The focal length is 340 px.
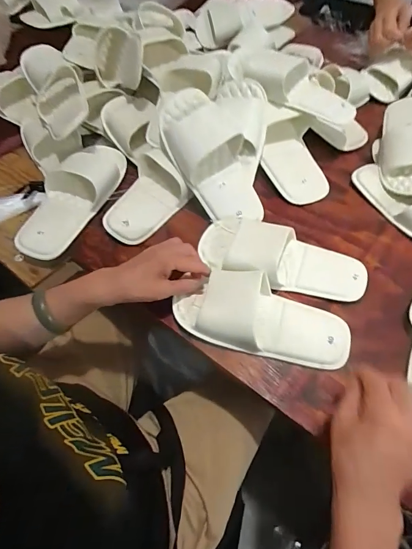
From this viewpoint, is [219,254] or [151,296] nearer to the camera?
[151,296]

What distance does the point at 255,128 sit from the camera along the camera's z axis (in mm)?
547

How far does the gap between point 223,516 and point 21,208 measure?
56.2 cm

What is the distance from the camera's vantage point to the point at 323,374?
421 millimetres

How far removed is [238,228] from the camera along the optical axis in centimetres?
51.4

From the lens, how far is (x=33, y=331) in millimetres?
449

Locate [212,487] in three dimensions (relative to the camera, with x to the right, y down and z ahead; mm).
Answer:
(9, 297, 477)

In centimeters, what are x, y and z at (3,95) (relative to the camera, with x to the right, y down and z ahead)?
(-44.2, -39.1, 75.0)

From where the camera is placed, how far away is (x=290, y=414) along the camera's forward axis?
0.402m

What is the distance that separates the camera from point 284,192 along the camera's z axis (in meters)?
0.580

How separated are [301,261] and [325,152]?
0.860ft

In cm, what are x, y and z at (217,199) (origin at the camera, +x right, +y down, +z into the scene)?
(1.9, -11.6, 53.3)

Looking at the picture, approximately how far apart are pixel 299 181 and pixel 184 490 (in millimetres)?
498

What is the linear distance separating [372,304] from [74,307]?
392 millimetres

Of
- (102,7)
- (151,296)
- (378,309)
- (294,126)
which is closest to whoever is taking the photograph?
(151,296)

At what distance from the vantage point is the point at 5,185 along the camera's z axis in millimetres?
617

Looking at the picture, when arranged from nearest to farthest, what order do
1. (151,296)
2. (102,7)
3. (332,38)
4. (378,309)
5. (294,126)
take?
(151,296), (378,309), (294,126), (332,38), (102,7)

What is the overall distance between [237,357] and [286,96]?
0.434 m

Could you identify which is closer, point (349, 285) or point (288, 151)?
point (349, 285)

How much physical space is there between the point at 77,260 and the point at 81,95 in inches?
12.36

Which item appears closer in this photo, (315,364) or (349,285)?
(315,364)

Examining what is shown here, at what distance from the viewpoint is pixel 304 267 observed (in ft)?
1.628

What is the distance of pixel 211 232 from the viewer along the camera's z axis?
0.516m
